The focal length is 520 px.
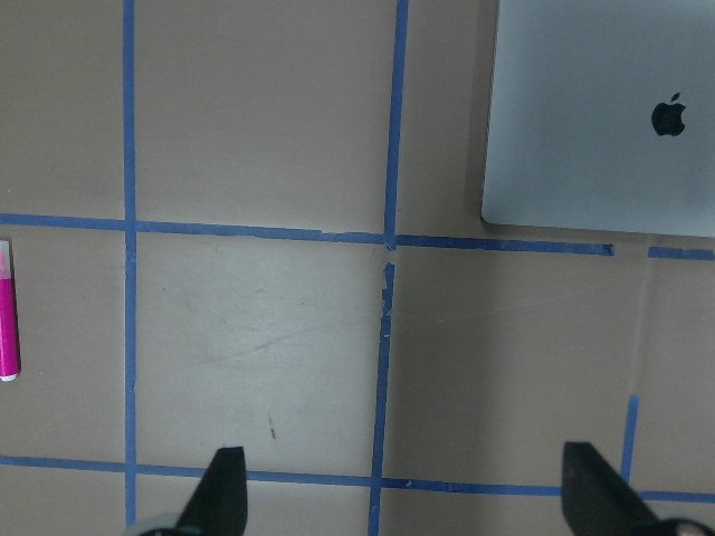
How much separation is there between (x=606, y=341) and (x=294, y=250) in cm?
30.3

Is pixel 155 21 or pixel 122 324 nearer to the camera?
pixel 155 21

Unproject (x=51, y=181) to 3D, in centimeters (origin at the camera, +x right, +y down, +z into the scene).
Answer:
(-28.2, -8.1, 47.3)

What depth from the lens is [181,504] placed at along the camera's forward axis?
51.3cm

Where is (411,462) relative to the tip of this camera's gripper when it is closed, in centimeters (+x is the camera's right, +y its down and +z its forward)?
(3.7, 13.0, 34.4)

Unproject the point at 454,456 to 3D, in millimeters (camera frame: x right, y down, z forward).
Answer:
(91, 181, 503)

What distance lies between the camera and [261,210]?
0.474 metres

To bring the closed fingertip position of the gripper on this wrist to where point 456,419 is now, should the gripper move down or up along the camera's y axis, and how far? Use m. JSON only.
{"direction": "down", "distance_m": 0.086}

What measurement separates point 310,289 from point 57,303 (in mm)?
239

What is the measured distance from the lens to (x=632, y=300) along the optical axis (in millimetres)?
479

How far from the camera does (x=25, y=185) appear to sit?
1.555ft

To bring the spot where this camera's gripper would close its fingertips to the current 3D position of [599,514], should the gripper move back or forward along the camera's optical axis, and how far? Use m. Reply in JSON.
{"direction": "back", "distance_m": 0.038}

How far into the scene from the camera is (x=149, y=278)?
0.484 metres

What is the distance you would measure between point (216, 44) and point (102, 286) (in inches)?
9.65

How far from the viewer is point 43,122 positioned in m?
0.466

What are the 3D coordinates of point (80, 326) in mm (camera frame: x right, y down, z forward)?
(-265, 54, 491)

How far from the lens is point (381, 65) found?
0.454m

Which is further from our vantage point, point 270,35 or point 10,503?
point 10,503

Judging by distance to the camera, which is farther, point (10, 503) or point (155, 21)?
point (10, 503)

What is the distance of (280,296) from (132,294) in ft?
0.458

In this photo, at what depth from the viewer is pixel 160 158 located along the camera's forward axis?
469 millimetres

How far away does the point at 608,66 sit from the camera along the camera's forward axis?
44.5 cm

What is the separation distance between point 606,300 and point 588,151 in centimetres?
13.8

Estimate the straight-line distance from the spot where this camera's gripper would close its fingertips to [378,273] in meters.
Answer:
0.324

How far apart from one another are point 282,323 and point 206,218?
12.0 cm
